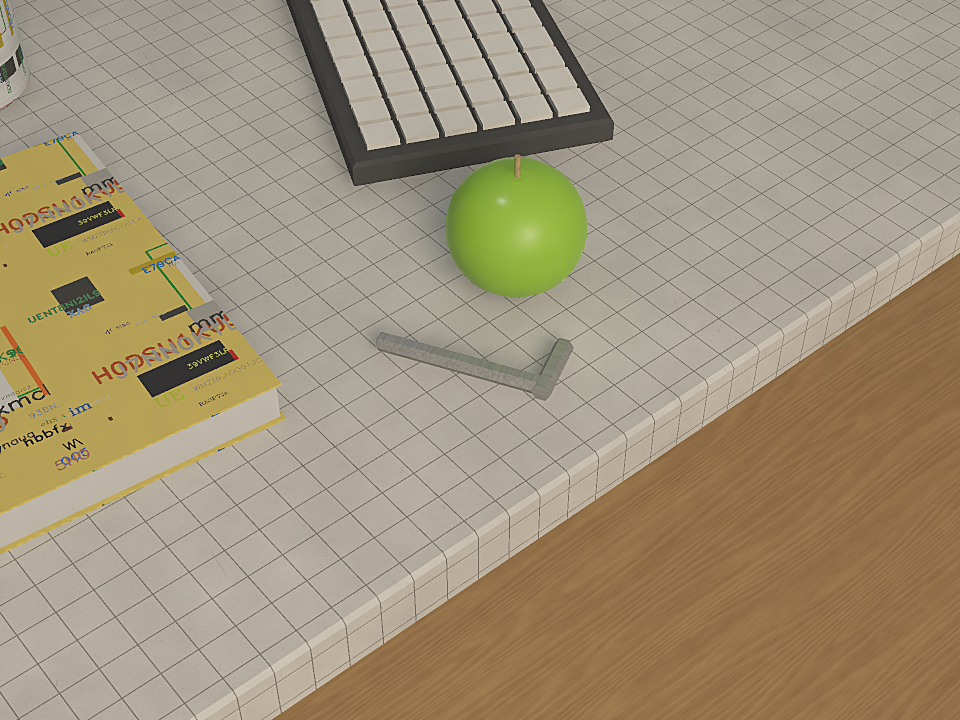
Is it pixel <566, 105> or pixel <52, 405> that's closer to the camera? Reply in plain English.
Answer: Of pixel <566, 105> and pixel <52, 405>, the lower depth value goes to pixel <52, 405>.
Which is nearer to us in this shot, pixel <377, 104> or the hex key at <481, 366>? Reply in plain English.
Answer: The nearer to the camera, of pixel <377, 104> and the hex key at <481, 366>, is the hex key at <481, 366>.
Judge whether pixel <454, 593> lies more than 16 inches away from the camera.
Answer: yes
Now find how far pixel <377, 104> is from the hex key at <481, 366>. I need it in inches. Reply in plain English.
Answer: The distance of the hex key at <481, 366> from pixel <377, 104> is about 7.0 inches.
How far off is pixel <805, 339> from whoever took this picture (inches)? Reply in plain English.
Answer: Pixel <805, 339> lies at roughly 26.1 inches from the camera.
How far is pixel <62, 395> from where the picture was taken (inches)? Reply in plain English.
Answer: The distance from the camera to pixel <62, 395> is 23.2 inches.
